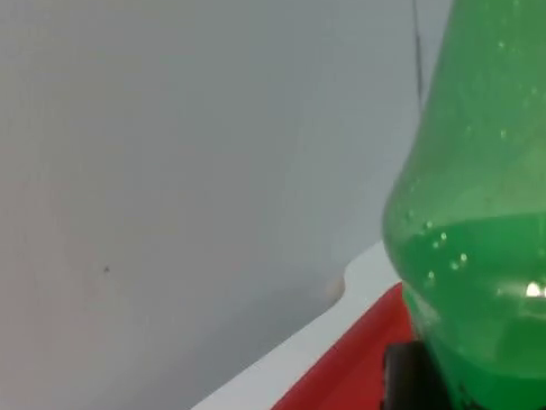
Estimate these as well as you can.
- Estimate the camera's range to the surface at (417, 377).
[a] 10 cm
[b] 14 cm
[c] 20 cm
- [a] 10 cm
- The surface at (84, 224) and the surface at (275, 57): distance?
[a] 14 cm
[b] 23 cm
- [a] 14 cm
- Say which is nearer to the lens: the surface at (244, 142) or the surface at (84, 224).
[a] the surface at (244, 142)
[b] the surface at (84, 224)
- [b] the surface at (84, 224)
- Are the camera and the surface at (248, 372) separated by more than 17 cm?
[a] No
[b] Yes
- [b] Yes
- How far is the surface at (319, 192) to the surface at (248, 372)?
[a] 13 cm
[b] 7 cm
[c] 4 cm
- [a] 13 cm
- How far does the surface at (38, 167) lie from the point of view of this shot?
[a] 42 cm
[b] 28 cm
- [b] 28 cm
- the depth at the surface at (319, 192)?
[a] 23 cm
[b] 43 cm
[c] 12 cm
- [b] 43 cm
- Please tell me the depth of the surface at (275, 57) as seen from the camera.
[a] 78 cm
[b] 334 cm
[c] 161 cm
[d] 37 cm
- [d] 37 cm
